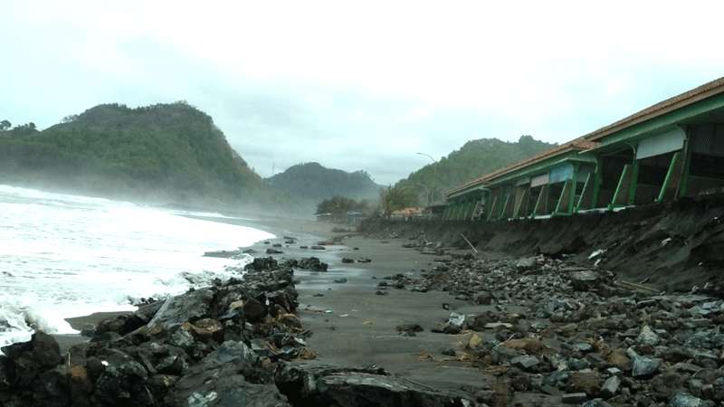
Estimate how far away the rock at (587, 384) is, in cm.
428.7
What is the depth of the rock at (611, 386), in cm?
404.3
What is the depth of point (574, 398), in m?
4.004
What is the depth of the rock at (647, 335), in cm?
545.3
